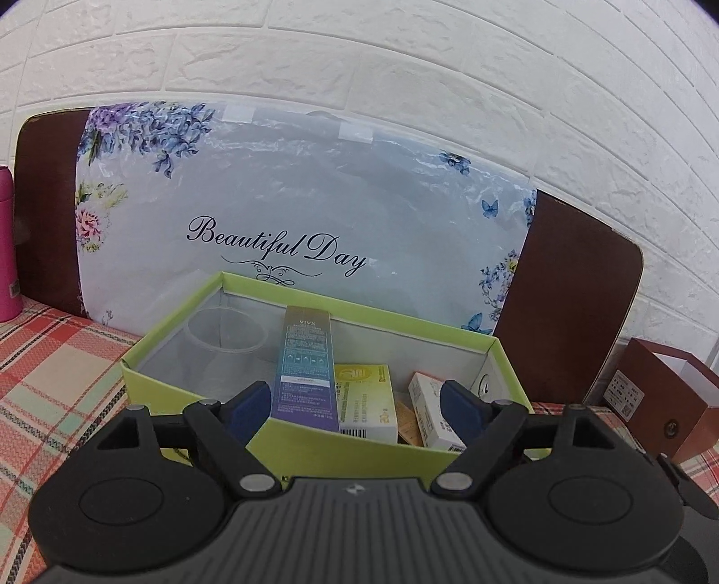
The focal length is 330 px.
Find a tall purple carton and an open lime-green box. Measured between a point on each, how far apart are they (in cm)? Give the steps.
Tall purple carton: at (305, 364), depth ≈ 22.7 cm
Open lime-green box: at (314, 454), depth ≈ 17.0 cm
Difference in the image plane ≈ 4.2 cm
Depth difference = 22.7 - 17.0 = 5.7 cm
Straight-line distance = sqrt(difference in the image plane^2 + depth difference^2) = sqrt(4.2^2 + 5.7^2) = 7.1 cm
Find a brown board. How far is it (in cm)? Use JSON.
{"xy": [579, 292], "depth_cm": 32.8}
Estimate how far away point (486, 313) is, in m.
0.333
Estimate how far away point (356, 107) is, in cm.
27.2
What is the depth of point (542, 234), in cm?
30.1
